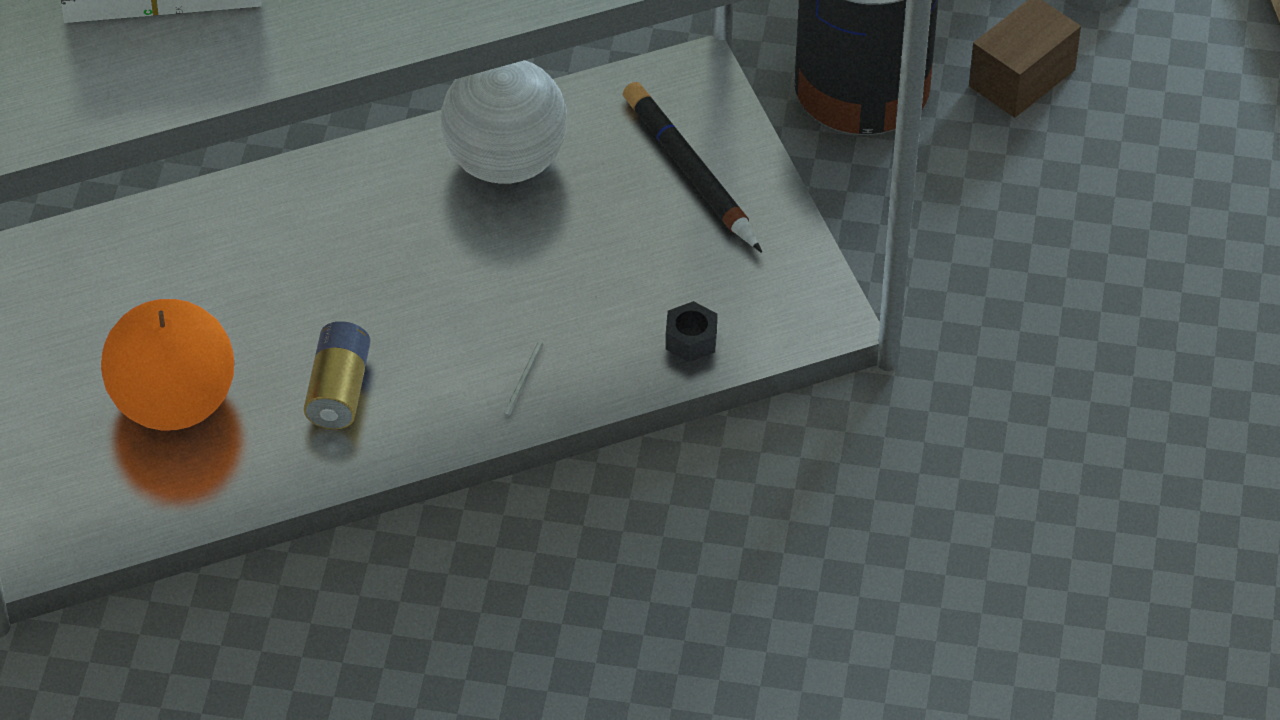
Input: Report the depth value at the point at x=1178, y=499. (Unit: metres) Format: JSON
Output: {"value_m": 2.04}
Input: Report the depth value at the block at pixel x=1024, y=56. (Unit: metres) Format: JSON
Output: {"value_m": 2.18}
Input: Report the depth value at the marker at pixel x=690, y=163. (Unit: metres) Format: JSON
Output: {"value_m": 2.14}
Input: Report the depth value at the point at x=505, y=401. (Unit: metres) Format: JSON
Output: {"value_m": 2.05}
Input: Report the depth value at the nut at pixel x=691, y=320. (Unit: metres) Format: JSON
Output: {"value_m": 2.08}
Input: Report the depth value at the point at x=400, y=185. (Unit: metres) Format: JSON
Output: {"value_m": 2.14}
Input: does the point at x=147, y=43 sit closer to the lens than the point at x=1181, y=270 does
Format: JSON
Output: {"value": true}
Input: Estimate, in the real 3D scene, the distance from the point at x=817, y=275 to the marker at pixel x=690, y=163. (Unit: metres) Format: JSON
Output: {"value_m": 0.09}
